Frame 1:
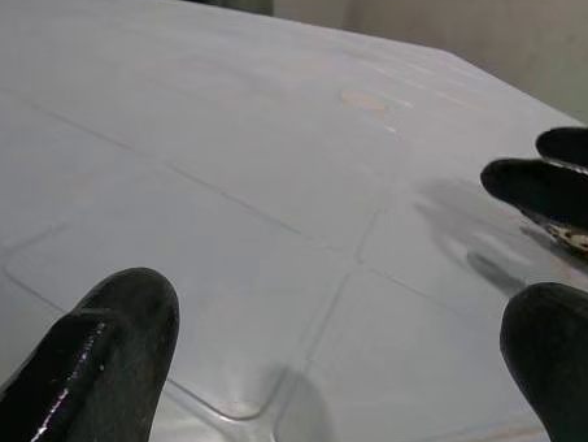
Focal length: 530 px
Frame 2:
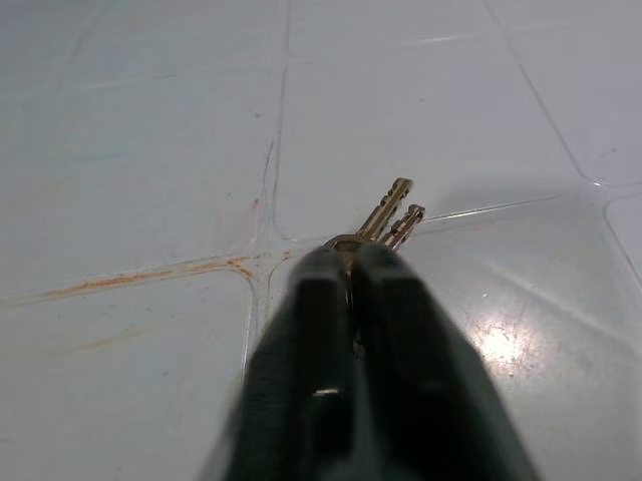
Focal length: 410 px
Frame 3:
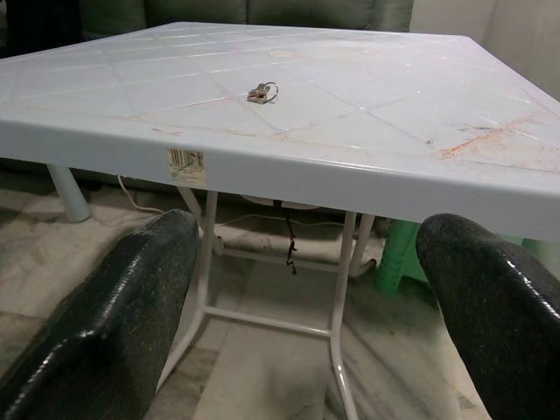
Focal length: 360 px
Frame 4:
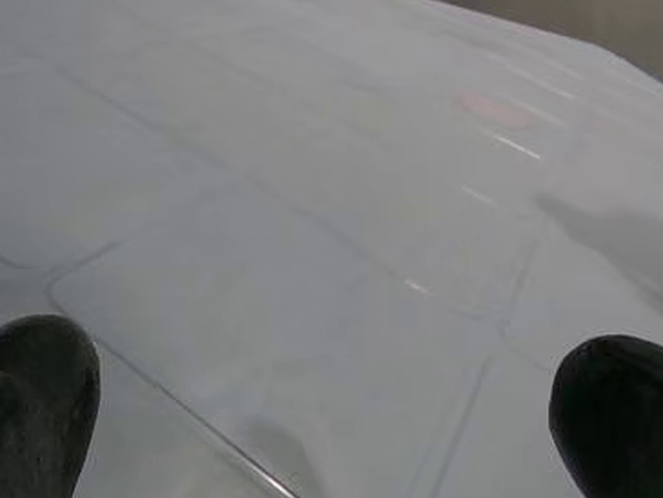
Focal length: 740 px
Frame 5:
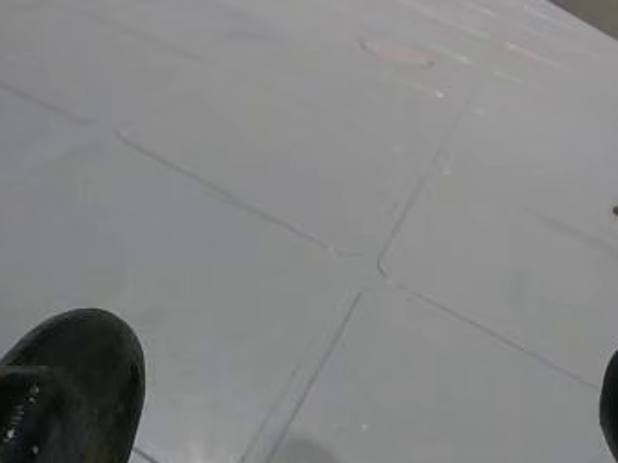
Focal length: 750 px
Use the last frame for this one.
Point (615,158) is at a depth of 16 inches.
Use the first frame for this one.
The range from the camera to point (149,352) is 3 inches.
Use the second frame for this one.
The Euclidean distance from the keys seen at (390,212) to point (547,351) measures 2 inches.
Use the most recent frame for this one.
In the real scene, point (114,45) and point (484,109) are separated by 8 inches, point to point.
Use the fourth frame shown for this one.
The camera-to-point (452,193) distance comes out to 14 inches.
